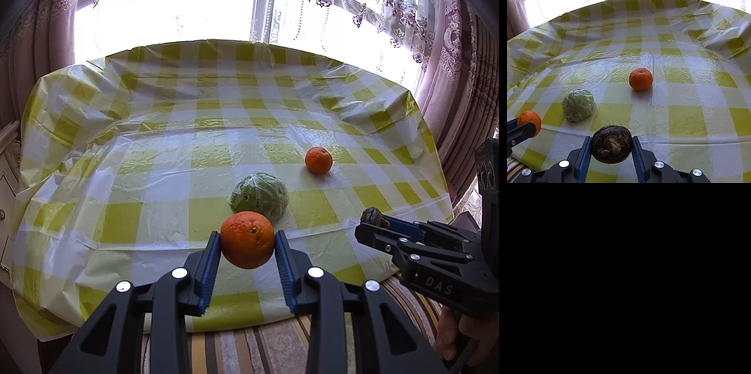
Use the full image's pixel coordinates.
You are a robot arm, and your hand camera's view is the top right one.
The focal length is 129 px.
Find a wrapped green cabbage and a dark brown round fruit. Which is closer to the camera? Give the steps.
Wrapped green cabbage: at (580, 105), depth ≈ 19.1 cm
Dark brown round fruit: at (612, 145), depth ≈ 10.5 cm
Comparison: 10.5 < 19.1
Closer: dark brown round fruit
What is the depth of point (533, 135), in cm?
13.9
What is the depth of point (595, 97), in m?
0.235
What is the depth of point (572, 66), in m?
0.351
